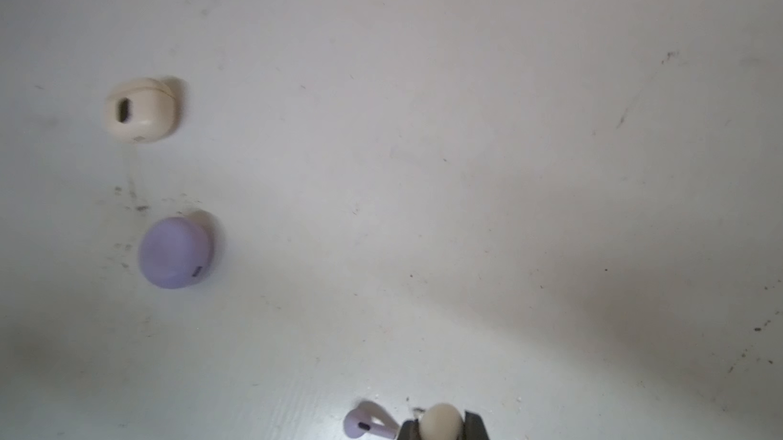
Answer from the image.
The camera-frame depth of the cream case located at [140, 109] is 0.259 metres.
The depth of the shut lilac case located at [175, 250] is 0.239 metres.
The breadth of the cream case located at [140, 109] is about 0.060 metres.
